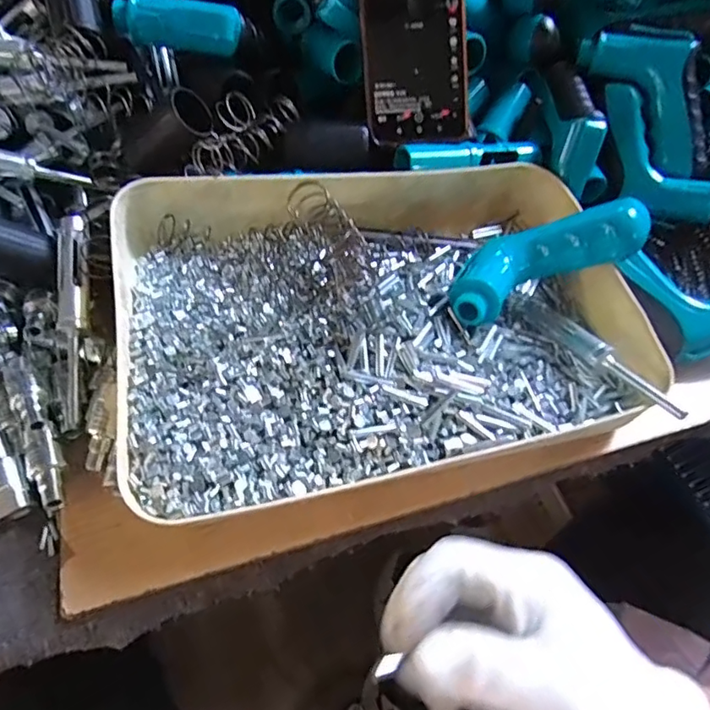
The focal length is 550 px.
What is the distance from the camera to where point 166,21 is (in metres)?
0.365

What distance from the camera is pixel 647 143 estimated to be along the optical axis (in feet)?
1.480

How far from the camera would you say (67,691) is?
375 millimetres

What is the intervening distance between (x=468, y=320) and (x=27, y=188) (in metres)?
0.322

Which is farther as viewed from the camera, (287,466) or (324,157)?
(324,157)

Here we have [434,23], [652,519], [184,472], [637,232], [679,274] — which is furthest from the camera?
[652,519]

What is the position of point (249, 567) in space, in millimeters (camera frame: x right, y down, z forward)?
(-59, 119, 307)

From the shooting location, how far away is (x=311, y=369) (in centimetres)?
32.3

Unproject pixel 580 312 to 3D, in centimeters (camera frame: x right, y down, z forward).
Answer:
(16.5, -3.1, 40.2)

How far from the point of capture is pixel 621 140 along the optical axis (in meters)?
0.444

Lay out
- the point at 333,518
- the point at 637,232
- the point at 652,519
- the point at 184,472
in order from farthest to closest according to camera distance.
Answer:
the point at 652,519 → the point at 637,232 → the point at 333,518 → the point at 184,472

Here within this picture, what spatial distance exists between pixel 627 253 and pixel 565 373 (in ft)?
0.284

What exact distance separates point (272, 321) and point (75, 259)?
0.130m

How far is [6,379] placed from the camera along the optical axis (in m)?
0.334

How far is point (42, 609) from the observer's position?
28.5cm

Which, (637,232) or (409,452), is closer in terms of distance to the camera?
(409,452)

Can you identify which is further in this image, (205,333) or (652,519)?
(652,519)

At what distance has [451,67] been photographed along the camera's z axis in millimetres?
402

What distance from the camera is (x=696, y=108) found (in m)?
0.433

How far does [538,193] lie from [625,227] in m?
0.098

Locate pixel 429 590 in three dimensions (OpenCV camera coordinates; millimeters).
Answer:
(31, 97, 227)

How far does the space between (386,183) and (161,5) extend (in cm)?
18.8

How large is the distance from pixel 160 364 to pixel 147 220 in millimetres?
116
